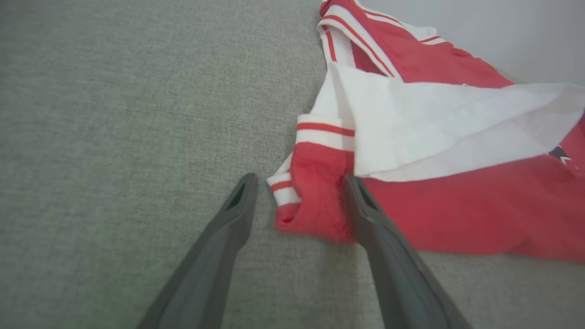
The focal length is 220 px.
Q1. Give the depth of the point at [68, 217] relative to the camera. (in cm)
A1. ~7.3 centimetres.

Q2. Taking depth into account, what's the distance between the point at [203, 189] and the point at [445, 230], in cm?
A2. ~12.0 centimetres.

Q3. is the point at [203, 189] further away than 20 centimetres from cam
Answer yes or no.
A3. No.

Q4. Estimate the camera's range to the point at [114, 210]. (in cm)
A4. ~7.9 centimetres.

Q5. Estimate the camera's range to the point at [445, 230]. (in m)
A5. ~0.111 metres.

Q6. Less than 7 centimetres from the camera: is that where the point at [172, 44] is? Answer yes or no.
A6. No.

